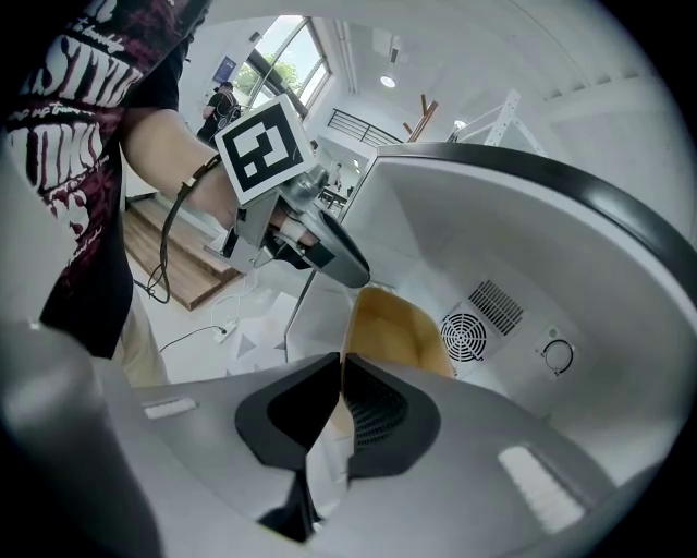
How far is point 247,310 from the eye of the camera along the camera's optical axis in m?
1.22

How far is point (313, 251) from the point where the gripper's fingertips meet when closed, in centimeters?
9.0

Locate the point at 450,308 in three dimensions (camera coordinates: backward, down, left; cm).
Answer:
(-27.1, 6.3, -19.0)

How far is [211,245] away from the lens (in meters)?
0.15

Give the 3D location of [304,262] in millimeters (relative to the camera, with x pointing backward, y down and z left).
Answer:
(-205, -16, 55)

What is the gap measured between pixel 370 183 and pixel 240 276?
1.66 metres

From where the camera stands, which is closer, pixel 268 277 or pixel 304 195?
pixel 304 195

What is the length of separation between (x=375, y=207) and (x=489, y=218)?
0.16 metres

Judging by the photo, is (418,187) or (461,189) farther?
(418,187)

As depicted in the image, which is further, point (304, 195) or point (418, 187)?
point (418, 187)

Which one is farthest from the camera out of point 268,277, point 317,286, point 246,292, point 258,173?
point 268,277

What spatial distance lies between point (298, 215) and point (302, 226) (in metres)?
0.01

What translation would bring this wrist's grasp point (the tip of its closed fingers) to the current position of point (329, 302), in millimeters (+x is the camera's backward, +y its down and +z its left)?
(-227, 4, 30)

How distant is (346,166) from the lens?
5894mm

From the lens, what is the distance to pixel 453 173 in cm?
10.5

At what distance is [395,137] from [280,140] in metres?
7.27

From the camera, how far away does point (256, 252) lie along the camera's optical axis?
155mm

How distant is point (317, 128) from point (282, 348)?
736.8 cm

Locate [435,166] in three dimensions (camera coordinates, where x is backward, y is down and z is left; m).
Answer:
(-0.119, -0.095, -0.077)

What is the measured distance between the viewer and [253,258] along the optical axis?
158mm

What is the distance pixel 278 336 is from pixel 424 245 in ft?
1.40

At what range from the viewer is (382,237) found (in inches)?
11.07

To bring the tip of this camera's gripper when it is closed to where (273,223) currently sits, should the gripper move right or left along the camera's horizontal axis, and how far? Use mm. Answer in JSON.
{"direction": "left", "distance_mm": 59}

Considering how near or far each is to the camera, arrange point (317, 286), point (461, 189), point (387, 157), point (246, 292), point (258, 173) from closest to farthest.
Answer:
point (258, 173) < point (461, 189) < point (387, 157) < point (317, 286) < point (246, 292)

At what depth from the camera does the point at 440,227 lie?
0.30 m

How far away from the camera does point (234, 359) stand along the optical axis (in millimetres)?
312

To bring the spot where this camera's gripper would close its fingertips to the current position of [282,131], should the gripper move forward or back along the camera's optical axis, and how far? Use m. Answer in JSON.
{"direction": "back", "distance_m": 0.019}
